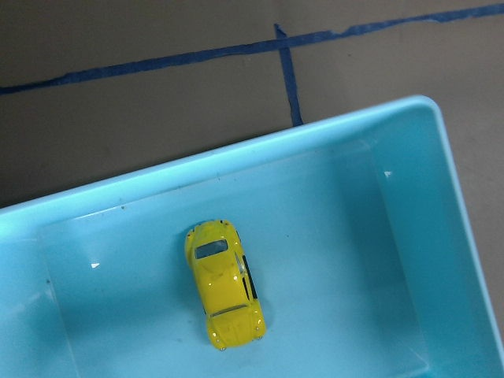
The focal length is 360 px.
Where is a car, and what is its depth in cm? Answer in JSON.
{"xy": [216, 257], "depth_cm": 28.7}
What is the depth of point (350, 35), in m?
0.334
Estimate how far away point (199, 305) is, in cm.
32.2
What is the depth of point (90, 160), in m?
0.322
